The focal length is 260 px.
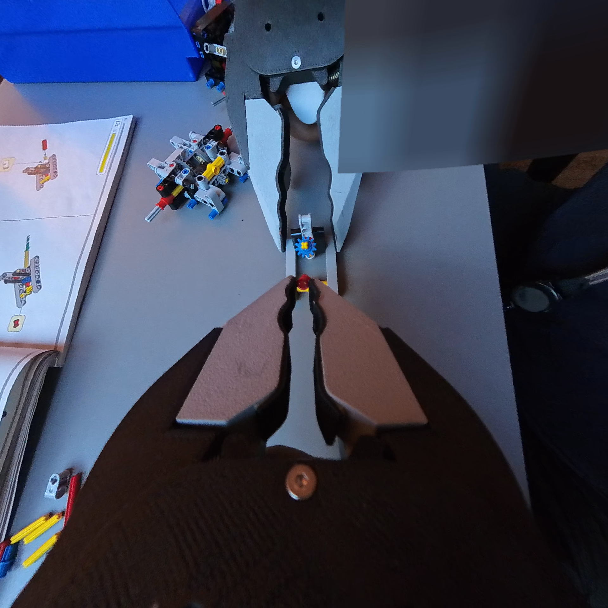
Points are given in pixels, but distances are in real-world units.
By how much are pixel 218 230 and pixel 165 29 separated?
21.2 centimetres

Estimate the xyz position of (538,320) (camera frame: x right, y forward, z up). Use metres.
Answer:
(0.202, 0.220, -0.015)

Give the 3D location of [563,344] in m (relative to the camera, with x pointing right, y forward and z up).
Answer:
(0.207, 0.204, -0.032)

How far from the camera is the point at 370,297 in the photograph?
19.6cm

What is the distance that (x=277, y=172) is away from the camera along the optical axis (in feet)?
0.583

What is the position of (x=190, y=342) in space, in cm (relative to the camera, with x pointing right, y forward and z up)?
(-8.9, 19.9, -3.0)

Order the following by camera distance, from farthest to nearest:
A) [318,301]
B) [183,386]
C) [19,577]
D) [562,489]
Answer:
1. [562,489]
2. [19,577]
3. [318,301]
4. [183,386]

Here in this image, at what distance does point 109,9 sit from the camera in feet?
0.790

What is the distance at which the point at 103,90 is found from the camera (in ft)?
1.025

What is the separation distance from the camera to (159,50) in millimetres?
270

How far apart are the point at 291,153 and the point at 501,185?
27.5cm

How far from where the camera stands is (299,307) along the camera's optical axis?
199 mm

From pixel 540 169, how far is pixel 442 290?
0.376m

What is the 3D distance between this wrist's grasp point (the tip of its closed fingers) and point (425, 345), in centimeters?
10.1

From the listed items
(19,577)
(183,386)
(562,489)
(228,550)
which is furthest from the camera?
(562,489)

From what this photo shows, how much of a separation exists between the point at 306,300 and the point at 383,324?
0.200ft

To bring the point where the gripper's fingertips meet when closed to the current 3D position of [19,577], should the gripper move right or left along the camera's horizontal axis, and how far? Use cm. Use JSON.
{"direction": "left", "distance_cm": 17.8}

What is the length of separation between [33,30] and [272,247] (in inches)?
13.93

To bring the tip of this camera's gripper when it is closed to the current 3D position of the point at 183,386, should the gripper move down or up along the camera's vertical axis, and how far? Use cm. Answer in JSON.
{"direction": "down", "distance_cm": 3.9}

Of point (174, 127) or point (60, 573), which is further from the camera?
point (174, 127)

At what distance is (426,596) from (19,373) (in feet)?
0.837

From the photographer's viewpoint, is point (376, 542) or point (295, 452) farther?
point (295, 452)

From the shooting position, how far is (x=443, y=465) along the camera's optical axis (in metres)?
0.056

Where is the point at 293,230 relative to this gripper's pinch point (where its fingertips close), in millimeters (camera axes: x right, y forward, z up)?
(-7, 32, 38)

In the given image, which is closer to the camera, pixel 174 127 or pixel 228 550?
pixel 228 550

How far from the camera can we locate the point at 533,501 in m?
0.242

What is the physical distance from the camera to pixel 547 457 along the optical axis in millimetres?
244
